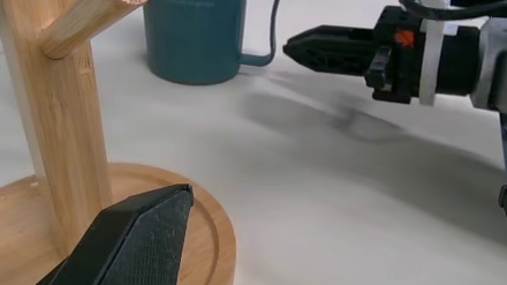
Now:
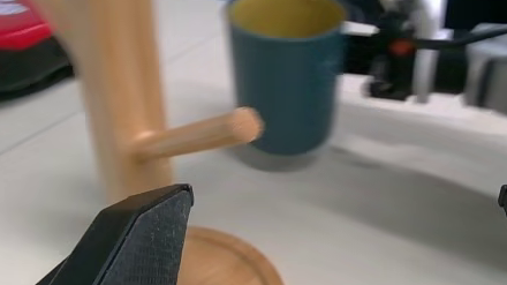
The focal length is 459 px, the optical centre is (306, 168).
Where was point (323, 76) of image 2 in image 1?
moved
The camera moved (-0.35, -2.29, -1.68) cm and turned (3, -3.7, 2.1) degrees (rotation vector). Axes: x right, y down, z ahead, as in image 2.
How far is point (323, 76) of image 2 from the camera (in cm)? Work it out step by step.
Same point in image 1: it moved, so can't triangulate
Depth ≈ 31.1 cm
